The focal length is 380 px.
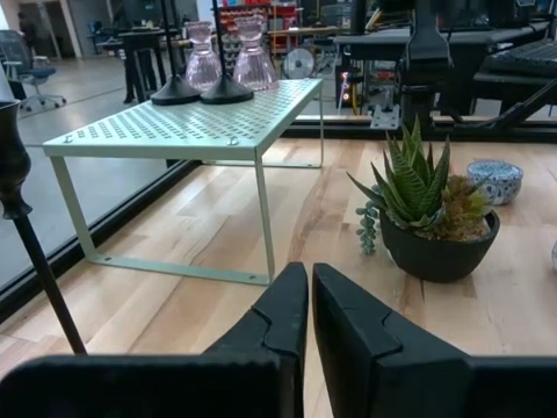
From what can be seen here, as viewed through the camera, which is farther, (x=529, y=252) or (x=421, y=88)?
(x=421, y=88)

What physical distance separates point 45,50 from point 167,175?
425.1cm

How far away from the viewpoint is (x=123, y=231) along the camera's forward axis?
0.475 meters

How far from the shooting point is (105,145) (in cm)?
34.4

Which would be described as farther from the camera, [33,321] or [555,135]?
[555,135]

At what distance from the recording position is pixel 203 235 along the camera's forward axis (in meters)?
0.455

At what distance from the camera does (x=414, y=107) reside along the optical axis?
690 millimetres

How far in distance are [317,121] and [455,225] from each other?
0.521 m

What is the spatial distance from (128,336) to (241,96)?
11.89 inches

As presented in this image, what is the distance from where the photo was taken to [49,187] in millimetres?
2376

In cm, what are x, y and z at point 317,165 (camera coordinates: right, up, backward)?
(6.5, 7.4, -63.9)

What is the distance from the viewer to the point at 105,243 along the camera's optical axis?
1.479 ft

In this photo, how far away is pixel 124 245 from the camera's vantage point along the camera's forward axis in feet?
1.465

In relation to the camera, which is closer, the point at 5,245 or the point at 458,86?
the point at 458,86

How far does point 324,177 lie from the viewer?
0.593 metres

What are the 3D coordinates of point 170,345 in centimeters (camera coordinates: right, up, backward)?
(-8.8, -11.1, -30.3)

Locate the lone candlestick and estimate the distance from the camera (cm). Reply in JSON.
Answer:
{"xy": [5, 174], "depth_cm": 14.9}

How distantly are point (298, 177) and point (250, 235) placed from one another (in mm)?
186
